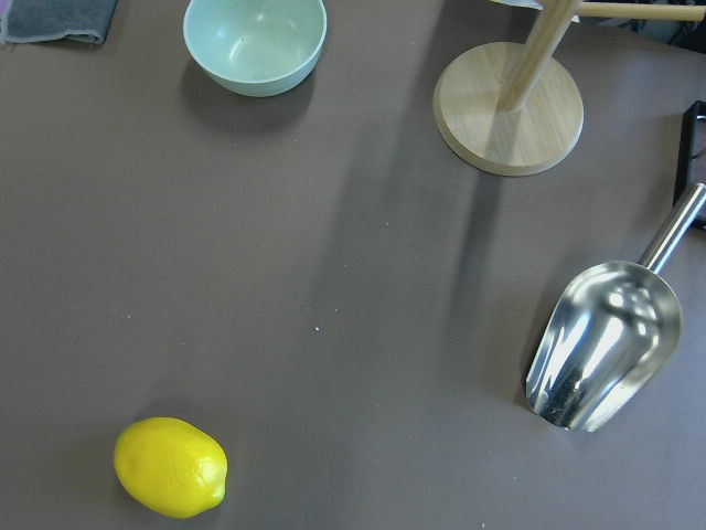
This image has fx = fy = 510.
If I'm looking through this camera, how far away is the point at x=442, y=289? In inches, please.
18.2 inches

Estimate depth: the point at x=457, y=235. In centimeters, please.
47.8 centimeters

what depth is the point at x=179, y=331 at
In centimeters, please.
44.8 centimeters

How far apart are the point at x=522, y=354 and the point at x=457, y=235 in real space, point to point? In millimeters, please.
122 millimeters

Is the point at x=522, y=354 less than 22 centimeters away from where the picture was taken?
nope

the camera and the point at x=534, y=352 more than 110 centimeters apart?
nope

